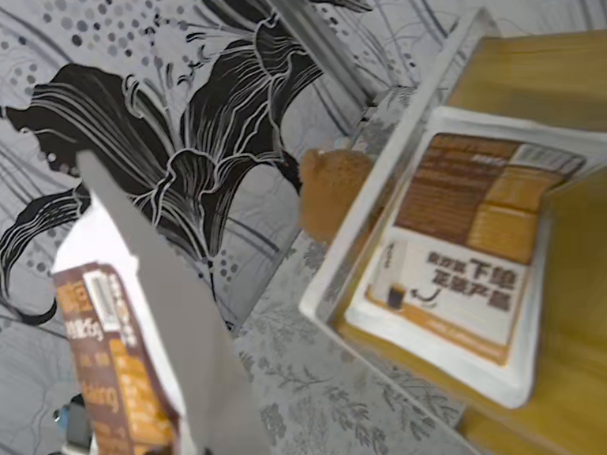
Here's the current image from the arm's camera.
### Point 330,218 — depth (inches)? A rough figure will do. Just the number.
28

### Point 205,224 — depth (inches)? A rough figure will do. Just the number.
34

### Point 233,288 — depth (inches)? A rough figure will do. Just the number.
36

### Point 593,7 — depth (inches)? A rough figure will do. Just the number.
25

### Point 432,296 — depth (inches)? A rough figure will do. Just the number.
11

